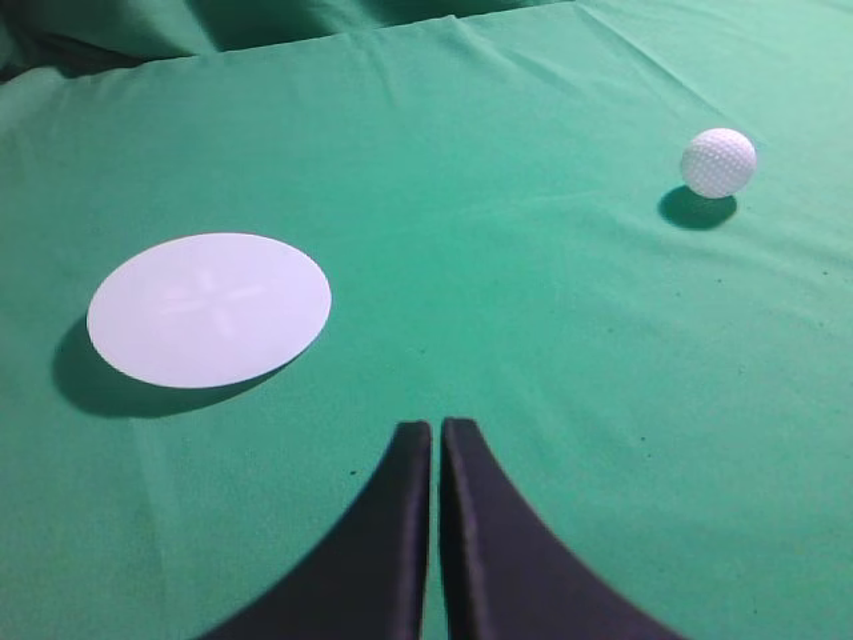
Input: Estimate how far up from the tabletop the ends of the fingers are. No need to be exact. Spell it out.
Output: Twelve centimetres.
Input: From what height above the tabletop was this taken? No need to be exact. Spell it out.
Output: Twenty-two centimetres.
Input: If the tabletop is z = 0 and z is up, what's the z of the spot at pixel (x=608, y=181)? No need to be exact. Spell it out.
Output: Zero centimetres.
